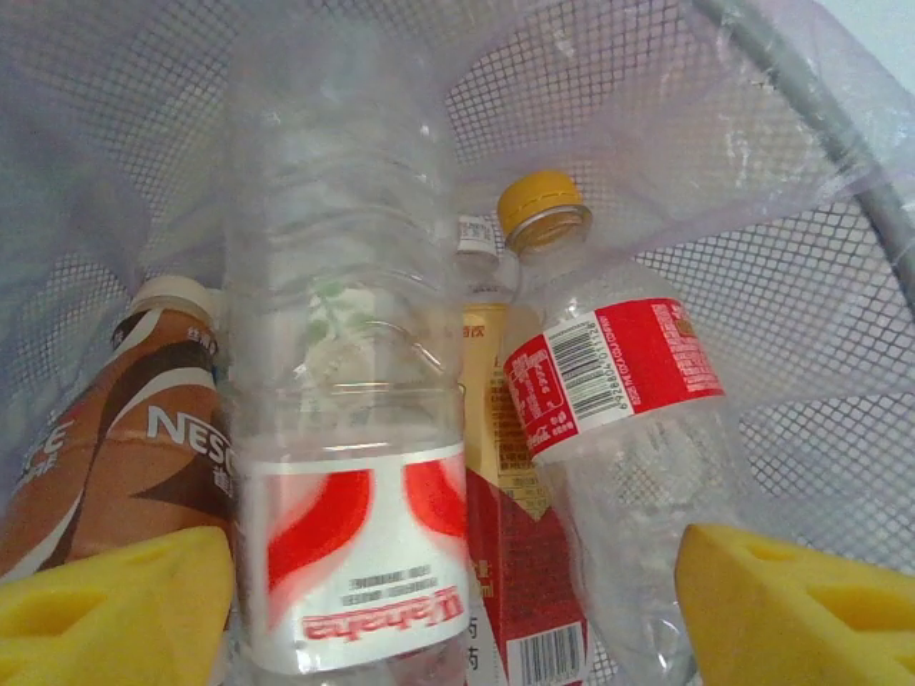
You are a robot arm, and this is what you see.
Which sideways nudge to the brown bottle at <115, 458> is the risky one with the yellow-capped red-labelled bottle at <615, 415> nearby, left or right from the camera's view? Return JSON. Answer: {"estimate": "right"}
Between the brown bottle at <115, 458> and the yellow-capped red-labelled bottle at <615, 415>, which has the larger pixel column number, counting from the image's left edge: the brown bottle at <115, 458> or the yellow-capped red-labelled bottle at <615, 415>? Return JSON. Answer: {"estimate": "the yellow-capped red-labelled bottle"}
